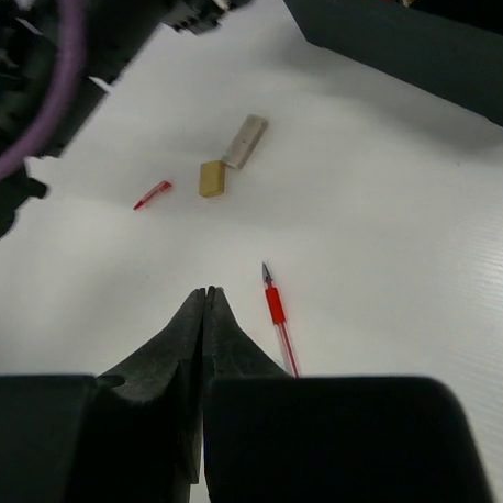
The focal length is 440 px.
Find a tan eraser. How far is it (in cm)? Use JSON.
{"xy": [212, 179], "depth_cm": 41.1}
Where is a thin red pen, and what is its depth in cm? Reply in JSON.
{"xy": [278, 315], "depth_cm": 34.0}
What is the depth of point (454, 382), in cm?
27.3
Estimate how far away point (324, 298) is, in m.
0.333
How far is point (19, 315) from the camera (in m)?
0.513
